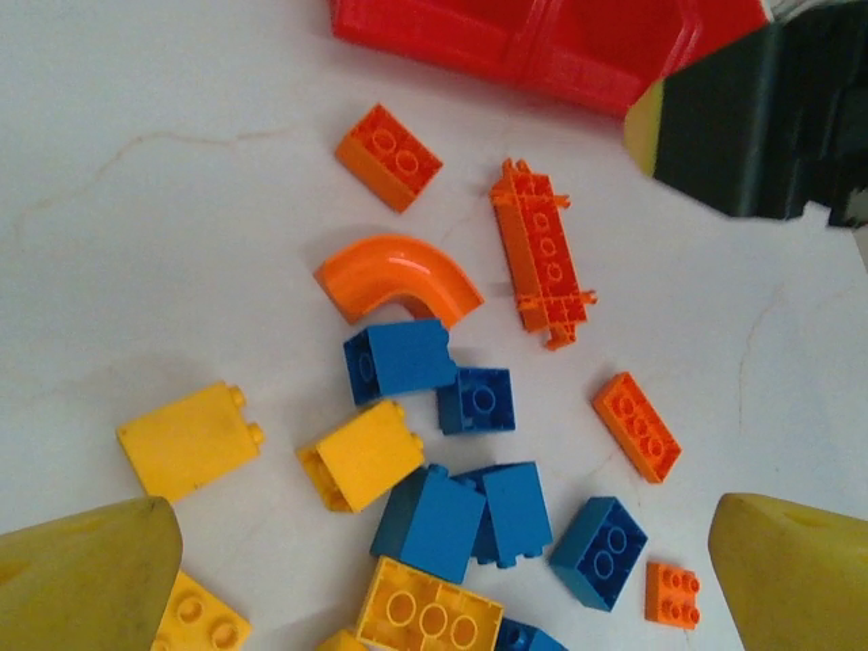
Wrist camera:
Q1. Any idea how wide the blue brick near x=429, y=525 is?
1) 17.1 cm
2) 2.0 cm
3) 8.4 cm
4) 4.1 cm
A1. 4

Q2. Measure the width of the blue lego near x=594, y=556 from the image.
1) 3.8 cm
2) 2.3 cm
3) 10.5 cm
4) 6.3 cm
A2. 1

Q3. Depth check: which is nearer the camera, the yellow brick near x=182, y=446 or the blue lego near x=594, y=556?
1) the yellow brick
2) the blue lego
A3. 1

Q4. Distance of the yellow brick near x=182, y=446 relative to the blue lego near x=594, y=556?
1) 4.8 cm
2) 20.5 cm
3) 2.3 cm
4) 9.9 cm
A4. 2

